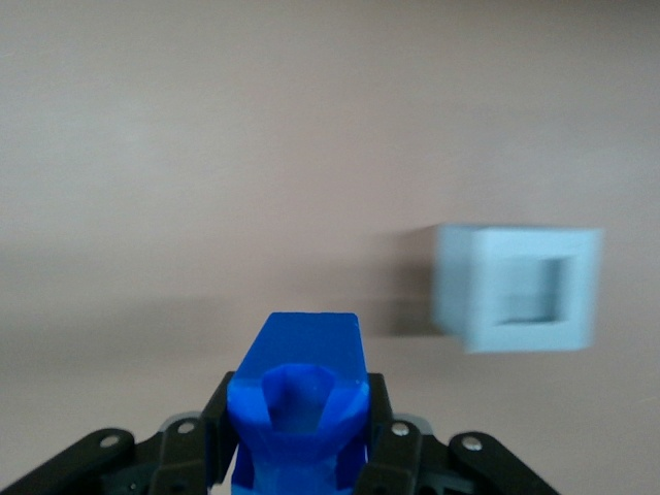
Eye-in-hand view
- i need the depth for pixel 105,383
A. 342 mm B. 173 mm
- A
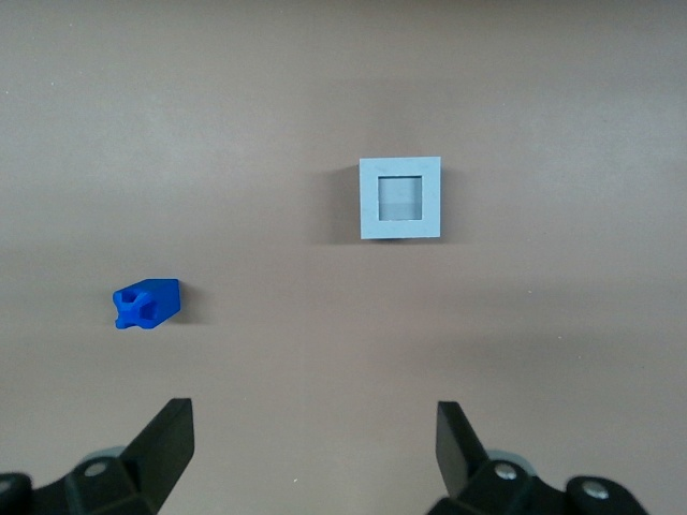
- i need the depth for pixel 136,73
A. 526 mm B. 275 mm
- A
